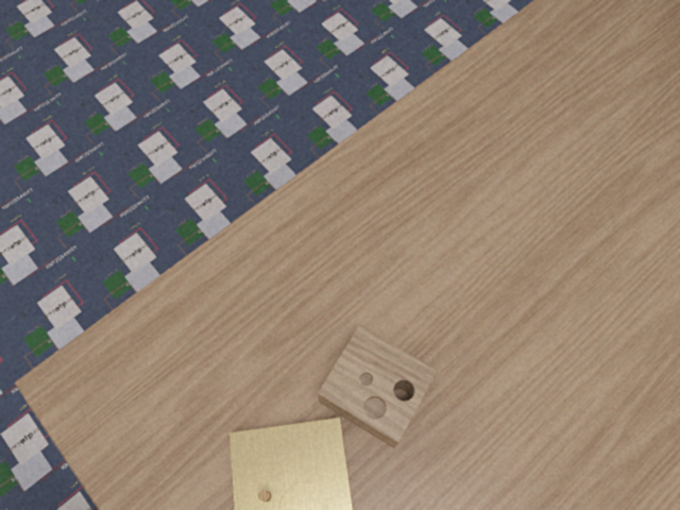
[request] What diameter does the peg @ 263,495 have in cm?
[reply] 1cm
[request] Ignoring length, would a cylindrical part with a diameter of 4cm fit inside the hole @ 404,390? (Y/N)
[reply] N
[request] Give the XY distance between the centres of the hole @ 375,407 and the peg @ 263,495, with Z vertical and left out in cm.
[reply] 14cm
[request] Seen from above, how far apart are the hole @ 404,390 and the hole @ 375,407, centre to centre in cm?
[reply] 3cm
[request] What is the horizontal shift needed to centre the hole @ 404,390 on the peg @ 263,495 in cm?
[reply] 17cm
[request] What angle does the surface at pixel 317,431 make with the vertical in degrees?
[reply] 90°
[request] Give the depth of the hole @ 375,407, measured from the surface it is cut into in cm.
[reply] 1cm
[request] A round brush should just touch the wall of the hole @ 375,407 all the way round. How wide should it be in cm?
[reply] 2cm
